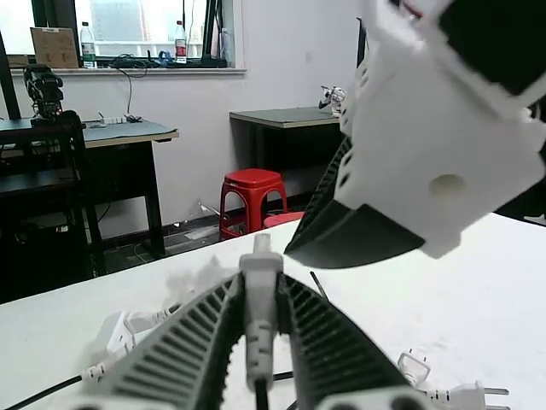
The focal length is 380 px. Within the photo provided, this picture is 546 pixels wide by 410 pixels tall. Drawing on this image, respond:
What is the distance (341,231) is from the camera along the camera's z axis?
0.139 m

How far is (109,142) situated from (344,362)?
59.26 inches

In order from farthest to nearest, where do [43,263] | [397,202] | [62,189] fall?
[43,263] > [62,189] > [397,202]

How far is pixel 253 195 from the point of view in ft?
6.448

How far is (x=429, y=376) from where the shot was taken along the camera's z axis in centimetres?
29.6

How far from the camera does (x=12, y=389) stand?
30.4cm

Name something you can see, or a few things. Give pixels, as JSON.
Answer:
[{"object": "black cord", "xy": [258, 269]}]

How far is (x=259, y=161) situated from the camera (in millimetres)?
2294

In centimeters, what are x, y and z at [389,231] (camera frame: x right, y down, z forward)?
(3.8, 0.8, 12.6)

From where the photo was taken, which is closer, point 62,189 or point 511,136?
point 511,136

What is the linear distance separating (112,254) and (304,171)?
124.3 cm

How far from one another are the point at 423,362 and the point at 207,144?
2.010 metres

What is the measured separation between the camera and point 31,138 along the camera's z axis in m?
0.987

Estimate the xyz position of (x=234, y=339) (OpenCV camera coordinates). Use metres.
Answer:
(-0.011, 0.037, 0.105)

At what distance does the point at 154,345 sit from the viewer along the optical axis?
3.54 inches

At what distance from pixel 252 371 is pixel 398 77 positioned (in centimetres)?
8.6

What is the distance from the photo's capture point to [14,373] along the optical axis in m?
0.321

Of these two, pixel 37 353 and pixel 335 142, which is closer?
pixel 37 353
